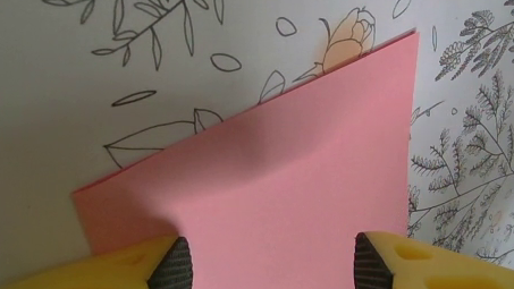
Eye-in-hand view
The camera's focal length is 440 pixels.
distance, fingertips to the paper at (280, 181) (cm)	2
